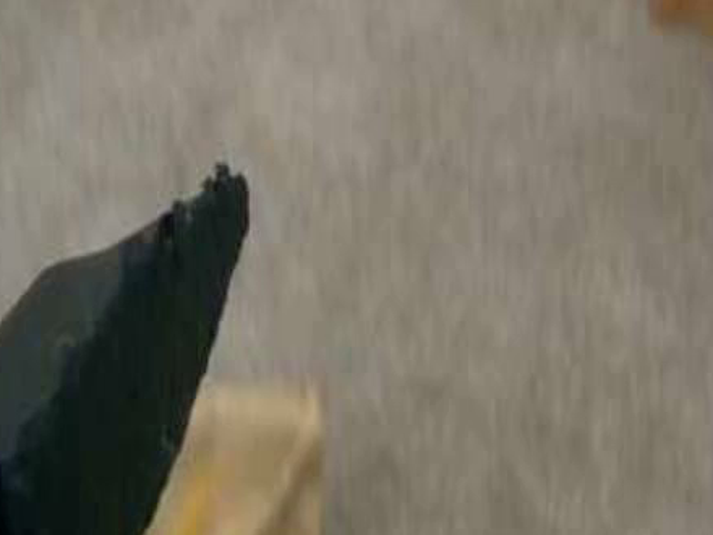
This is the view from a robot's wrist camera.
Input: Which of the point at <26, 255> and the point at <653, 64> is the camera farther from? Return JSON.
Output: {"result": "point at <653, 64>"}
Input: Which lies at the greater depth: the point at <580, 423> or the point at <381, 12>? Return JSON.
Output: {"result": "point at <381, 12>"}
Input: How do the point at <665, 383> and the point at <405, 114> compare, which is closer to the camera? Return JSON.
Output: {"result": "point at <665, 383>"}
